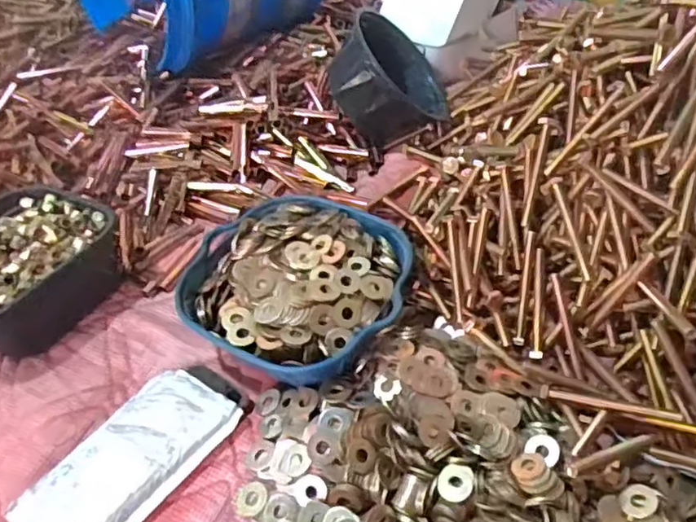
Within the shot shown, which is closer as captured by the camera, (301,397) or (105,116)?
(301,397)

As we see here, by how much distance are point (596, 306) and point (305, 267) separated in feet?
0.839

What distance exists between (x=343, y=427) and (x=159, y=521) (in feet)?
0.503

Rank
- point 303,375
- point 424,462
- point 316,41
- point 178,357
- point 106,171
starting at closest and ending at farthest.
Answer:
1. point 424,462
2. point 303,375
3. point 178,357
4. point 106,171
5. point 316,41

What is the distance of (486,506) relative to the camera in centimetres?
44.8

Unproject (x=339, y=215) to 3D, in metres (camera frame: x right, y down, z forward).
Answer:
(-0.008, -0.045, 0.618)

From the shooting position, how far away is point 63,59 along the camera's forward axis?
966 millimetres

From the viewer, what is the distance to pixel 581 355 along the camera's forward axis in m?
0.522

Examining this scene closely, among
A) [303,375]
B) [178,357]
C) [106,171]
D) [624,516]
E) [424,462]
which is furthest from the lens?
[106,171]

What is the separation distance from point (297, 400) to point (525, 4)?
0.812m

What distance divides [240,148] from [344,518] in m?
0.461

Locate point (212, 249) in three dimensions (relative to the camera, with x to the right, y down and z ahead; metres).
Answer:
(-0.128, -0.011, 0.614)

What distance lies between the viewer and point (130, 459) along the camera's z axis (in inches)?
20.33

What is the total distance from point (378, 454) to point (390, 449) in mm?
10

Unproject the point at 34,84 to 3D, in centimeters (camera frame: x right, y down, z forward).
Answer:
(-43.6, -24.8, 90.7)

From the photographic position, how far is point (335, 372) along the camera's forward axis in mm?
528

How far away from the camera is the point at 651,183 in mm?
537

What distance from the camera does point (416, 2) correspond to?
856 mm

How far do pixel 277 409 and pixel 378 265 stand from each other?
0.499 ft

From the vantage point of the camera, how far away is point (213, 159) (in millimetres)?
773

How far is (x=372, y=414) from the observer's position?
0.508 m

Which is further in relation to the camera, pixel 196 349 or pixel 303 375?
pixel 196 349

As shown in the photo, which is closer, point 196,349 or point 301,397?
point 301,397
